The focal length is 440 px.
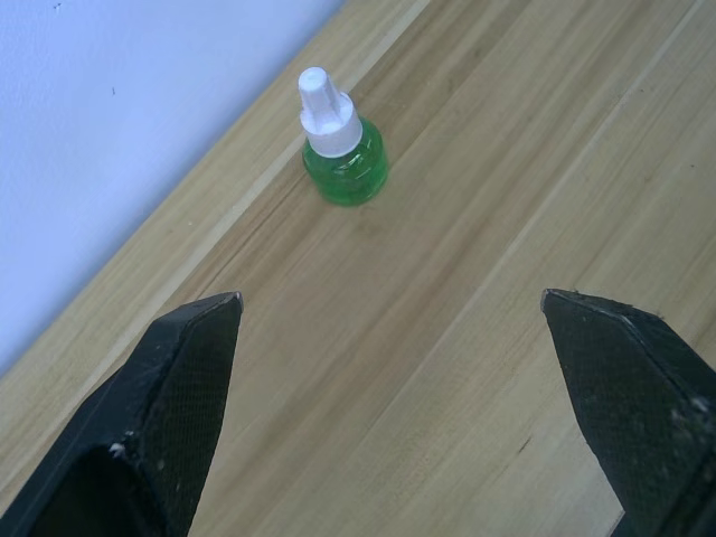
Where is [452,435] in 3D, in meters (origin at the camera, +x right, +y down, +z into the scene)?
(0.052, 0.090, 0.238)

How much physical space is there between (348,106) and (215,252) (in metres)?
0.145

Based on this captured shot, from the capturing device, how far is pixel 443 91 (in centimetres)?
30.3

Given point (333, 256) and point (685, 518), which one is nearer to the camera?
point (685, 518)

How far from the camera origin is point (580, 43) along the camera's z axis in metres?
0.291

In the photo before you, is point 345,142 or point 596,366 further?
point 345,142

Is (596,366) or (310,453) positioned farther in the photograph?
(310,453)

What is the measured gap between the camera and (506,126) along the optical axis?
0.284 metres

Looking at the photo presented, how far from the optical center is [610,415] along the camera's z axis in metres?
0.076

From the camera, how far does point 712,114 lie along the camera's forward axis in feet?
0.847

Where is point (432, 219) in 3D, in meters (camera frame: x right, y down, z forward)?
(0.047, -0.031, 0.275)

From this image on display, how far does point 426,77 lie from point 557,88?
0.087 m

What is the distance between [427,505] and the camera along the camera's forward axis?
0.756 feet

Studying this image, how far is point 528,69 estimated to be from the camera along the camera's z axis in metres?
0.294

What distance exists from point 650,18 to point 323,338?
0.297m

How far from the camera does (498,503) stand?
8.73 inches

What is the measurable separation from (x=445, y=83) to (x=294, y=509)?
28.6 cm

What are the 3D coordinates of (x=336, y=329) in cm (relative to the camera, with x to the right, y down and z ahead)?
(-1.2, 3.6, 26.8)

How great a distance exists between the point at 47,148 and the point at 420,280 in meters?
0.242

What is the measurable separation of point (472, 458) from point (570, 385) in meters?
0.161

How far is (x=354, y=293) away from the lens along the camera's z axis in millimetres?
272
